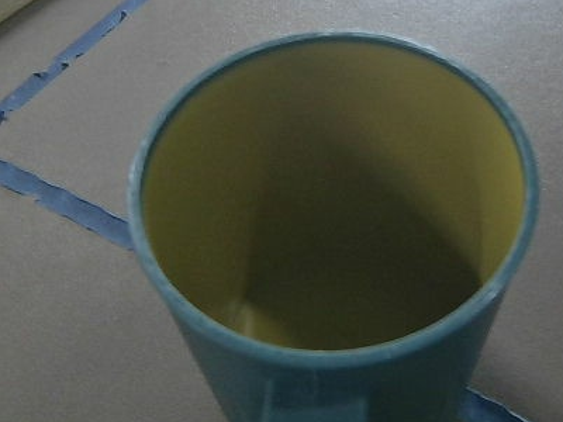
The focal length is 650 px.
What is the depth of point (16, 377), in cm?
19.8
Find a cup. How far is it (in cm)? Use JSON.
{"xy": [323, 308], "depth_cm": 20.8}
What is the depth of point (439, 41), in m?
0.307
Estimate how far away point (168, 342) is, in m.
0.206
